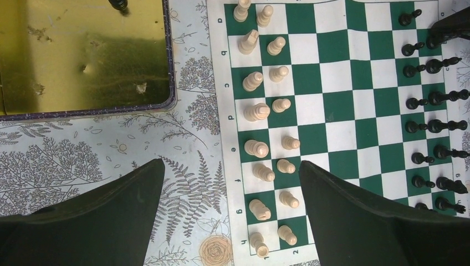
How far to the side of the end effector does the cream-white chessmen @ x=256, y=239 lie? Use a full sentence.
The left/right displacement of the cream-white chessmen @ x=256, y=239 relative to the tool tip is 1.0 in right.
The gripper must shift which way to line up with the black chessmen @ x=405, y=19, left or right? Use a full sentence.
Horizontally, the black chessmen @ x=405, y=19 is offset from the gripper to the right.
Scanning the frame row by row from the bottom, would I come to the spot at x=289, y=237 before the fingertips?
Yes.
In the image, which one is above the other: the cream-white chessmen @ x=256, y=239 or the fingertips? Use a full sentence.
In the image, the fingertips are above the cream-white chessmen @ x=256, y=239.
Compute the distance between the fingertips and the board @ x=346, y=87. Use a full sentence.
From the end effector fingertips to the board @ x=346, y=87 it is 8.7 in.
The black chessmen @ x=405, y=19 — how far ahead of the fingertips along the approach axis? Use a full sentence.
Looking down the gripper's axis, the fingertips are behind the black chessmen @ x=405, y=19 by 9.2 in.
